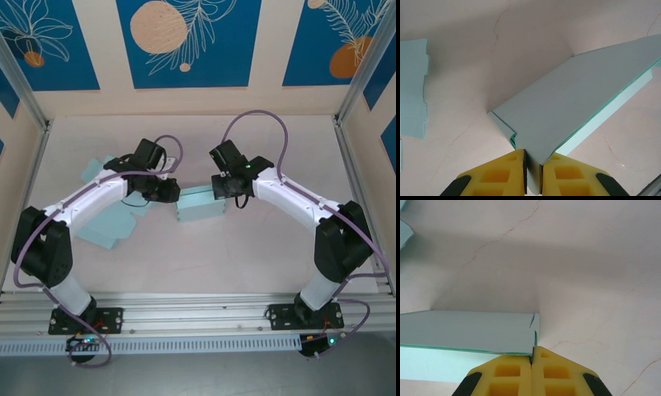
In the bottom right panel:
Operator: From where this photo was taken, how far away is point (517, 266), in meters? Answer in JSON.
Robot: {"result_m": 0.217}
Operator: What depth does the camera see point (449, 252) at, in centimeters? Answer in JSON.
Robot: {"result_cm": 22.3}
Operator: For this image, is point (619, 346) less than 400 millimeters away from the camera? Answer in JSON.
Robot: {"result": true}
